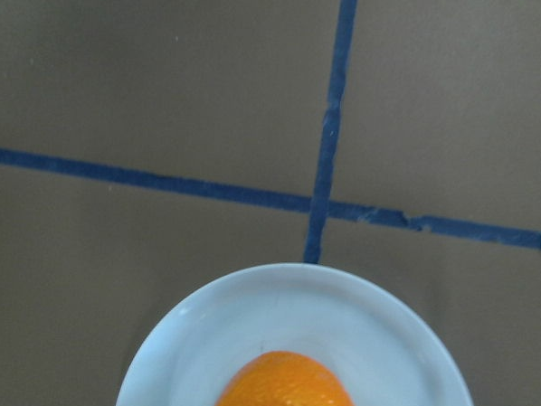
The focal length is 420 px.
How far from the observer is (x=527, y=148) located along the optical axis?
233mm

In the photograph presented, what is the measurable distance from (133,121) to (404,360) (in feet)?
0.67

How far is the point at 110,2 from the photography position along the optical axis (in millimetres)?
264

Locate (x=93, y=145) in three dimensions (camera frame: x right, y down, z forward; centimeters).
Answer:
(-10.7, -3.5, 25.4)

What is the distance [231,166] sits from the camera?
9.67 inches

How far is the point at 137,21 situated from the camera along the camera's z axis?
26.1cm

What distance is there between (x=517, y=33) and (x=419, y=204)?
11.7cm

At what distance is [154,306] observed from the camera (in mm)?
240

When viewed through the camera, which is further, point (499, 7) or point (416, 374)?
point (499, 7)

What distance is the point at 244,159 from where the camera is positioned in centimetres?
24.6

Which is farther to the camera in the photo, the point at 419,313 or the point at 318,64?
the point at 318,64

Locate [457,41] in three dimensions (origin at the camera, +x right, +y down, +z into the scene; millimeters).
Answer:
(109, -95, 243)

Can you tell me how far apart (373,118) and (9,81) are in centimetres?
22.7

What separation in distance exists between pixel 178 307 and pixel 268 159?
96mm

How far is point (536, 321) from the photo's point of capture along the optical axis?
0.22 metres

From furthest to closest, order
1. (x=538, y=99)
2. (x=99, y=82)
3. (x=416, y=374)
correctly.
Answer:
(x=99, y=82) → (x=538, y=99) → (x=416, y=374)

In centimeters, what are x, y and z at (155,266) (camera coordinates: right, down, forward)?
(-6.7, 3.7, 24.3)

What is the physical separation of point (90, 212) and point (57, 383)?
0.10 meters

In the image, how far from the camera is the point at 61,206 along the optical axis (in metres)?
0.25

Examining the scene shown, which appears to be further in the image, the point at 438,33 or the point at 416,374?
the point at 438,33

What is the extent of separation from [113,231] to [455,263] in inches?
7.70

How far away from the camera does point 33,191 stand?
0.25m

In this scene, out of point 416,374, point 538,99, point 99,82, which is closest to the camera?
point 416,374
